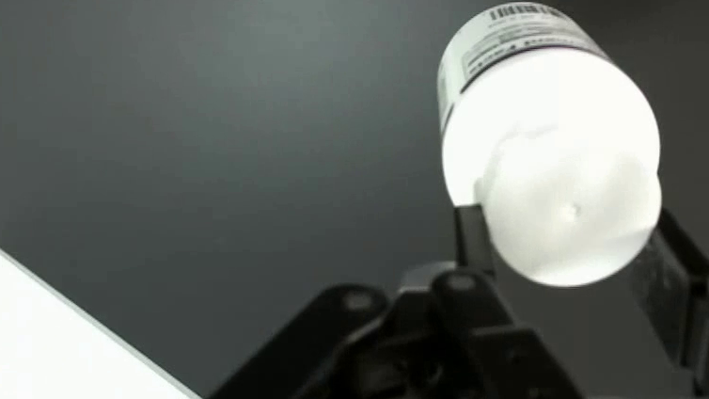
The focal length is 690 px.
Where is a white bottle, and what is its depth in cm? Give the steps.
Pixel: (548, 119)
Edges: (478, 204), (625, 74)
Size in the image = sqrt((625 - 478)^2 + (204 - 74)^2) = 196 px
Actual size: about 4.7 cm
Distance from the camera = focal length * actual size / size in the image = 690 * 4.7 / 196 = 16.5 cm
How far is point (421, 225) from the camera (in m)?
0.392
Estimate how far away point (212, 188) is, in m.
0.396
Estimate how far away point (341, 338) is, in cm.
10.8
